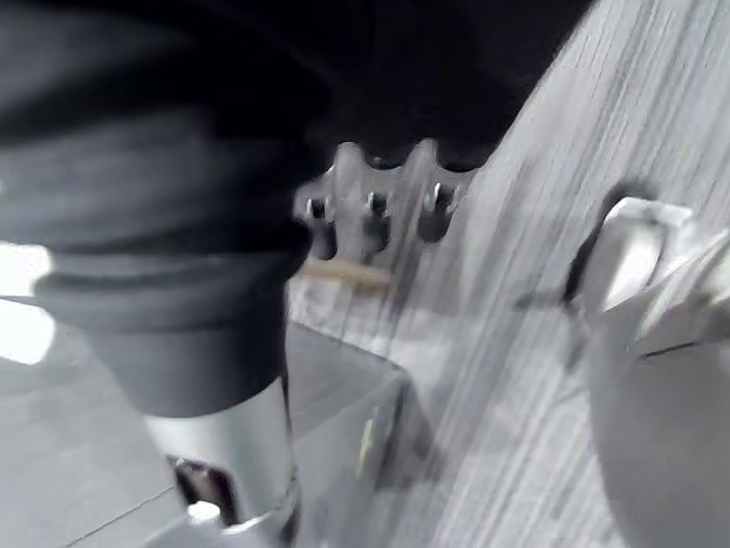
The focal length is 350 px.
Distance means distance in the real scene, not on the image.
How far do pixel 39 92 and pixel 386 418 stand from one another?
0.622m

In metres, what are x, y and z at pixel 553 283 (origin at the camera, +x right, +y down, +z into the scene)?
(0.287, 0.014, 0.550)

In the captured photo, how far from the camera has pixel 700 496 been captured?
161 millimetres

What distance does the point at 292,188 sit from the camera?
5.8 cm

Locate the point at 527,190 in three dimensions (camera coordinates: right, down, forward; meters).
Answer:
(0.249, -0.128, 0.559)

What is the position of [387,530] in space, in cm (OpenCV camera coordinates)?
(4.2, 49.9, 67.3)

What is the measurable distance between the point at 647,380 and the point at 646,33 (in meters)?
0.551

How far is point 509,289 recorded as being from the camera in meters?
0.575

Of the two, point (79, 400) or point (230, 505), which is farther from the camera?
point (79, 400)

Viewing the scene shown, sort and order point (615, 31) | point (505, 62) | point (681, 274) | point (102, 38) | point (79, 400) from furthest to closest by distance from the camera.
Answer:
point (615, 31), point (79, 400), point (681, 274), point (505, 62), point (102, 38)

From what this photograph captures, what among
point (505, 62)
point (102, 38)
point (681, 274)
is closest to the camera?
point (102, 38)

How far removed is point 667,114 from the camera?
48.9 cm

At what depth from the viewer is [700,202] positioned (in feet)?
1.561

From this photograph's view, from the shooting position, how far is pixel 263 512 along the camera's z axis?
0.249ft

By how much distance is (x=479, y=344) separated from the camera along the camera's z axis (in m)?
0.596

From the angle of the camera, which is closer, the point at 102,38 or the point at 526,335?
the point at 102,38

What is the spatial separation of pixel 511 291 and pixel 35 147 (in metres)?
0.601

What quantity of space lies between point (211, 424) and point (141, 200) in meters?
0.043

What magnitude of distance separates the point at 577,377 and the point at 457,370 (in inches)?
6.95

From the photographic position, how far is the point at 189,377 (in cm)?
6.0

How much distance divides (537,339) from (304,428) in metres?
0.389

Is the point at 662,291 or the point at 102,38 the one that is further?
the point at 662,291

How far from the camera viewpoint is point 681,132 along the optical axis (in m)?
0.483
